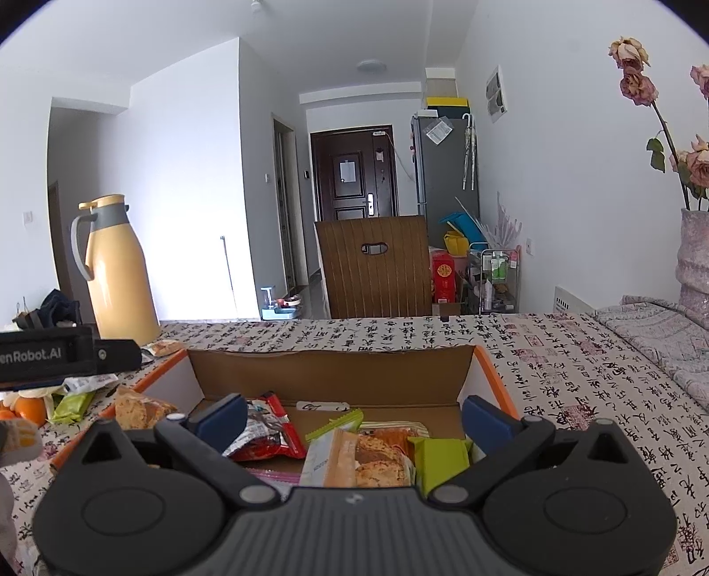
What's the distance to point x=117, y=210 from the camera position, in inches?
19.5
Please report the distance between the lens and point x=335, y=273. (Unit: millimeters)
1109
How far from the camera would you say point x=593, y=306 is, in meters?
1.017
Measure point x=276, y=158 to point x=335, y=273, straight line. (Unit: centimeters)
278.0
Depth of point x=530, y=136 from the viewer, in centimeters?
138.3
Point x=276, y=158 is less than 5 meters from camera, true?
yes
